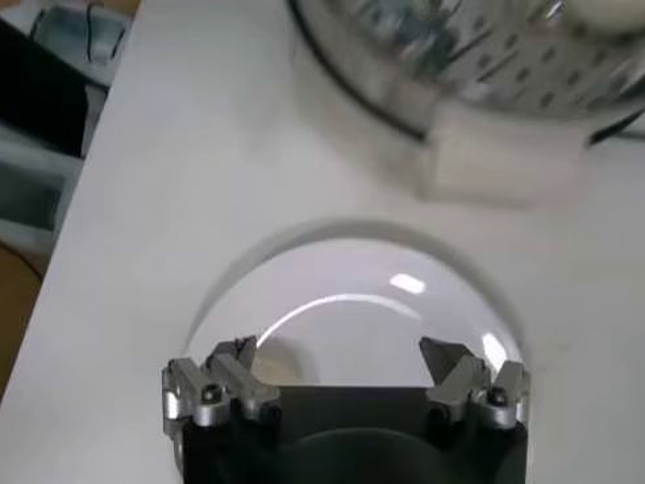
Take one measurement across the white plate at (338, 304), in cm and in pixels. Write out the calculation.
Physical size: about 26.0 cm
Opposite edges: (210, 309), (498, 314)
Size in the image = sqrt((498 - 210)^2 + (314 - 309)^2) = 288 px
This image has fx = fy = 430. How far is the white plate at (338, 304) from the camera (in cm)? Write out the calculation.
Distance from the camera = focal length * physical size / size in the image = 430 * 26.0 / 288 = 38.8 cm
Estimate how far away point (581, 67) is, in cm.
28.4
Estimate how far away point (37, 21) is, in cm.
99.7
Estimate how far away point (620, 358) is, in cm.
41.0
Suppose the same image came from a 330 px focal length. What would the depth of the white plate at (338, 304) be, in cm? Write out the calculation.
Distance from the camera = focal length * physical size / size in the image = 330 * 26.0 / 288 = 29.8 cm
